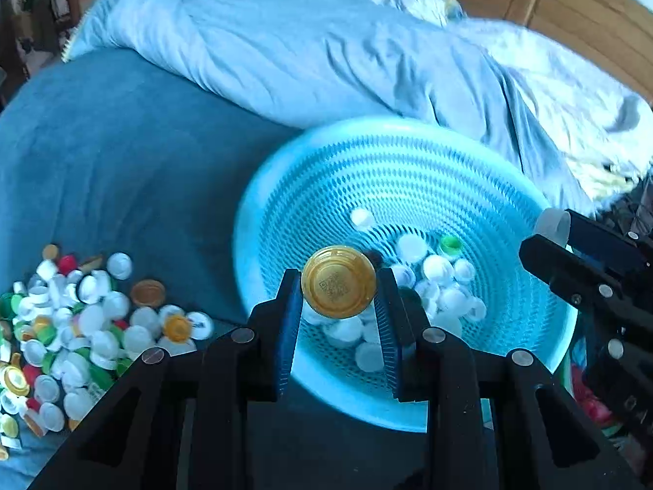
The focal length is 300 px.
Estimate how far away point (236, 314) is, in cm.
29.0
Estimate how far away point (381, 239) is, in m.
0.382
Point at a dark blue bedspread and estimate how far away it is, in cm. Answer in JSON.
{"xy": [114, 165], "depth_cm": 41.2}
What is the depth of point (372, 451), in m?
0.212
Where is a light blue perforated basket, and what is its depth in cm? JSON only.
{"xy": [315, 160], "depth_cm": 34.3}
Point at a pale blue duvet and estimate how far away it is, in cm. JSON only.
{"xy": [335, 42], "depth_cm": 58.2}
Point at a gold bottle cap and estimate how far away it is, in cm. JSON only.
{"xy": [338, 288], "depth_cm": 11.3}
